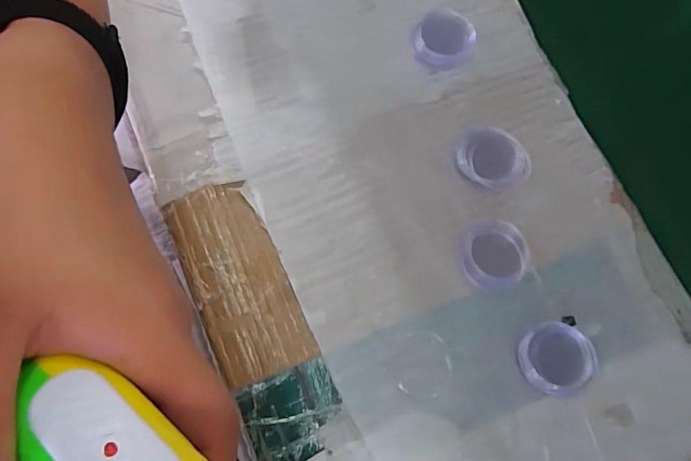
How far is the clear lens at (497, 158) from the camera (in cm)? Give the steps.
Opposite edges: (454, 158), (529, 158)
Physical size ≈ 5.7 cm
Size in the image = 529 − 454 = 75 px
Focal length ≈ 470 px
Depth = focal length × physical size ÷ size in the image = 470 × 5.7 ÷ 75 = 35.7 cm
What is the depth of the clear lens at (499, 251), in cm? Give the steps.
Opposite edges: (462, 254), (529, 254)
Physical size ≈ 4.8 cm
Size in the image = 529 − 462 = 67 px
Depth = focal length × physical size ÷ size in the image = 470 × 4.8 ÷ 67 = 33.7 cm
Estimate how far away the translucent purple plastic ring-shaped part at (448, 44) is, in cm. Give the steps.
Opposite edges: (411, 40), (476, 40)
Physical size ≈ 5.3 cm
Size in the image = 476 − 411 = 65 px
Depth = focal length × physical size ÷ size in the image = 470 × 5.3 ÷ 65 = 38.3 cm
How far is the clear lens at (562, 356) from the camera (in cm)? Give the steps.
Opposite edges: (536, 326), (578, 391)
Physical size ≈ 5.3 cm
Size in the image = √((578 − 536)² + (391 − 326)²) = 77 px
Depth = focal length × physical size ÷ size in the image = 470 × 5.3 ÷ 77 = 32.4 cm
